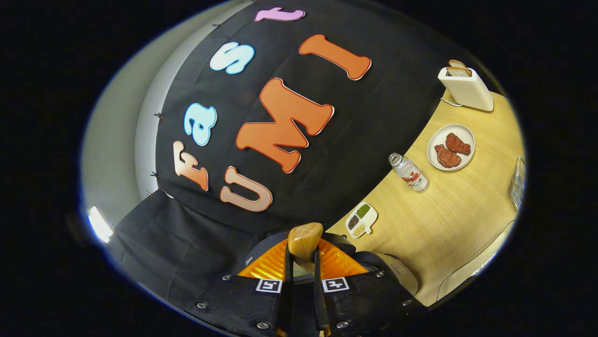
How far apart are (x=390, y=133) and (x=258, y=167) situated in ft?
1.95

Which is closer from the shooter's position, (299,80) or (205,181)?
(299,80)

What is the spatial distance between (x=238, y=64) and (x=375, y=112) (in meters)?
0.60

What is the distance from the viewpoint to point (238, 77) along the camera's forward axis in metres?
0.46

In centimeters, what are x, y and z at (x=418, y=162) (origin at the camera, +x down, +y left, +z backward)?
(-3.9, -45.7, -45.3)

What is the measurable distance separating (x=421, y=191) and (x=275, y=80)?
0.68 meters

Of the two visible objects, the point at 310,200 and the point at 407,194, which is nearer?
the point at 407,194

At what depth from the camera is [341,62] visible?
411mm

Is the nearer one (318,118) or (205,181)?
(318,118)

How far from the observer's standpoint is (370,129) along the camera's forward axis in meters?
0.53

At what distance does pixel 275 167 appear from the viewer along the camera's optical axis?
2.079 feet

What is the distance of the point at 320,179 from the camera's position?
653 millimetres

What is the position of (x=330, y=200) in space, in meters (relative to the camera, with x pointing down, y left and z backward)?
(0.160, -0.143, -0.707)

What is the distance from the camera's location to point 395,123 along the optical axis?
1.667 feet

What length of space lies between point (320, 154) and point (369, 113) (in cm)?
27.6

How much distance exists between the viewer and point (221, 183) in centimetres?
69.7

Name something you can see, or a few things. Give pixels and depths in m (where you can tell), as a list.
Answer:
- small bottle (410, 173): 0.337 m
- wire basket (516, 185)
- table (448, 224)
- spoon handle (304, 242): 0.108 m
- cooker (402, 277)

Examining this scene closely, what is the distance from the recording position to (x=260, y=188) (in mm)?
690
